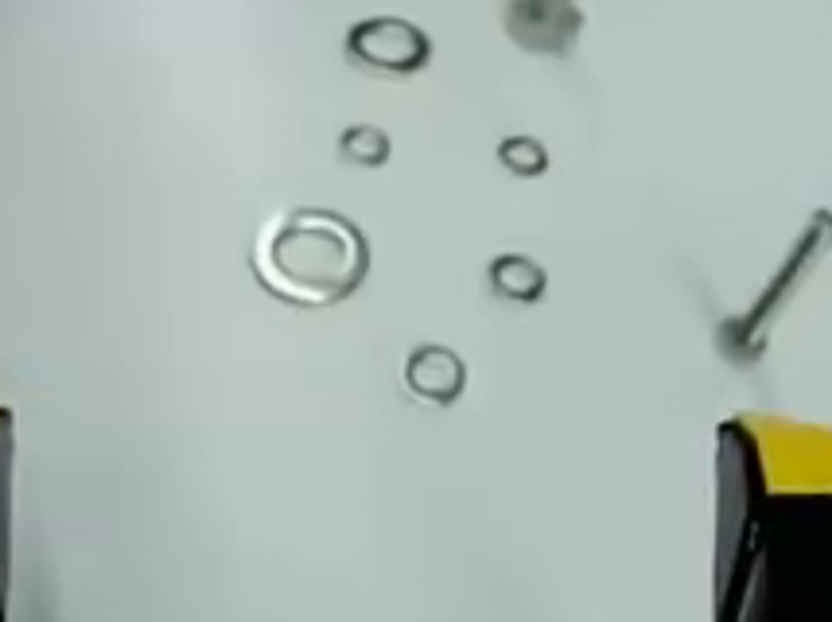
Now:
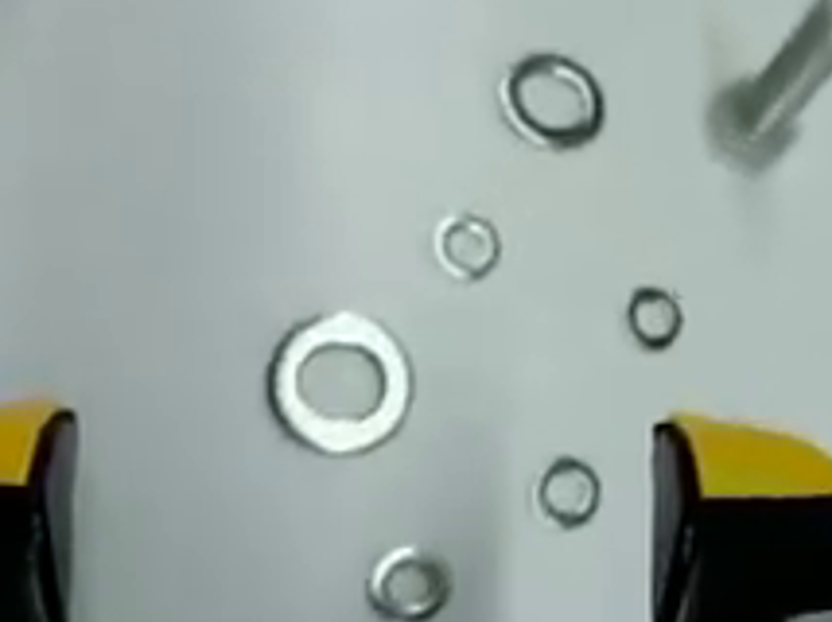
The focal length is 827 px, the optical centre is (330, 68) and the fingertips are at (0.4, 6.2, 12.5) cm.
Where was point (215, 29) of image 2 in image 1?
[118, 59]
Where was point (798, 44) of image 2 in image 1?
out of view
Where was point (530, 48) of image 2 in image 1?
[358, 18]
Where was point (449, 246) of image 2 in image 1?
[347, 149]
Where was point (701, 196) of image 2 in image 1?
[526, 75]
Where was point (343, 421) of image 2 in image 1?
[319, 278]
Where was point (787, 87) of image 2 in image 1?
out of view
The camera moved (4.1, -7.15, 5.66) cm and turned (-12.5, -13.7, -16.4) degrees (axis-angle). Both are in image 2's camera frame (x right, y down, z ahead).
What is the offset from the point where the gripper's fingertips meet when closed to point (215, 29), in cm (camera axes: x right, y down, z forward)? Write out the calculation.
Same point in image 1: (118, 59)
Lens distortion: small
Without the rotation = (118, 59) rotated by (12.5, 13.7, 16.4) degrees = (352, -152)
Disparity in y = -152 - 29 = -181 px
Pixels from centre = -152 - 68 = -220 px
Depth = (focal length × move down - pixels from centre × move ahead) / disparity = (827 × (-7.15) - (-220) × 5.66) / (-181) = (-5913.05 - (-1245.2)) / (-181) = -4667.85 / (-181) = 25.8 cm
Right of the camera = (x - centre x) × depth / focal length = (215 - 330) × 25.8 / 827 = -3.6 cm
Down from the camera = (y - centre y) × depth / focal length = (29 - 68) × 25.8 / 827 = -1.2 cm
Offset = (right, down, depth) - fingertips = (-3.6, -1.2, 25.8) - (0.4, 6.2, 12.5) = (-4.0, -7.4, 13.3) cm
Would the fingertips close on that exact spot? no
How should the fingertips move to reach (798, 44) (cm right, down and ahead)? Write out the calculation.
Same point in image 1: out of view, so can't triangulate
Depth ≈ 21.4 cm
Right of the camera ≈ 13.7 cm
Down from the camera ≈ -0.7 cm
Offset = (right, down, depth) - fingertips = (13.7, -0.7, 21.4) - (0.4, 6.2, 12.5) = (13.3, -6.9, 8.9) cm
Would the fingertips close on that exact spot? no
